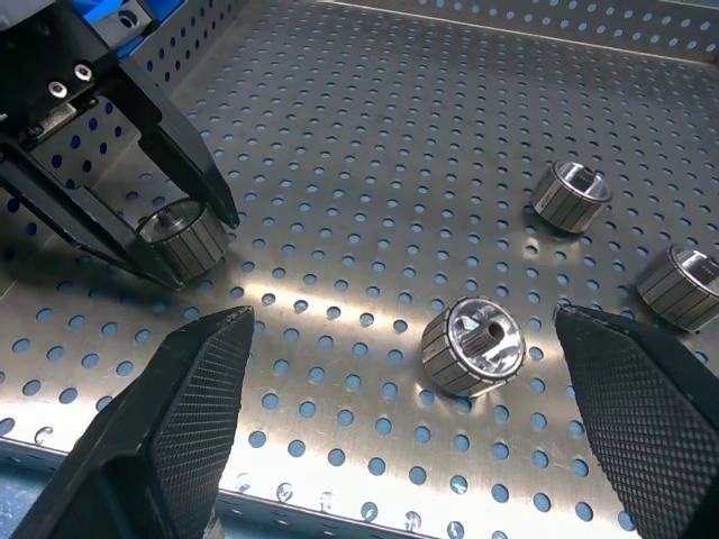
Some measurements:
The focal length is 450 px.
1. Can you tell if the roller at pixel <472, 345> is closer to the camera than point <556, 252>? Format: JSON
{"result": true}
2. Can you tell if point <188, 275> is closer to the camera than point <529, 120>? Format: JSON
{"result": true}
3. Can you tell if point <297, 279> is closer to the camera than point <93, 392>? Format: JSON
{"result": false}
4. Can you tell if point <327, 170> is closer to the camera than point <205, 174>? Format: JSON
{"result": false}
